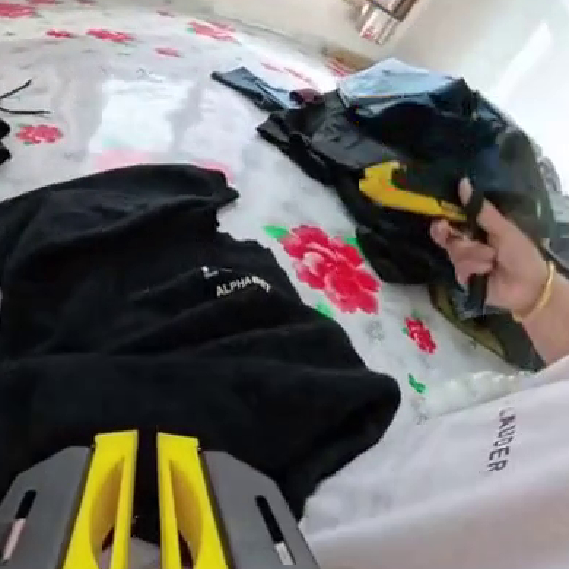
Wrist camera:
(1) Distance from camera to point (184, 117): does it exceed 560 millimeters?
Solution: yes
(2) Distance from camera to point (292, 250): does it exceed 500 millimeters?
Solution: yes
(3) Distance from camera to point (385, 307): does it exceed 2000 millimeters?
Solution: no
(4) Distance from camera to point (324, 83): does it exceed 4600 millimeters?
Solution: no
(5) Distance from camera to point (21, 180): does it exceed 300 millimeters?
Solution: yes
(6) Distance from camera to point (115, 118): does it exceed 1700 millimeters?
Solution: no
